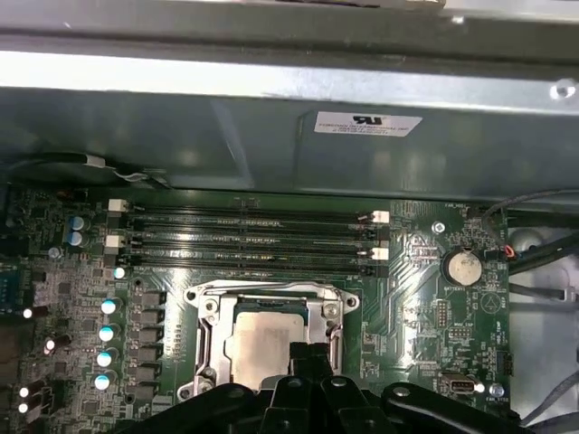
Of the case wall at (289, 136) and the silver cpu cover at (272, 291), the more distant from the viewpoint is the silver cpu cover.
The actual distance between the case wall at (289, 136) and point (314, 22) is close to 5.5 cm.
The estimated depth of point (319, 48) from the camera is 6.9 cm.
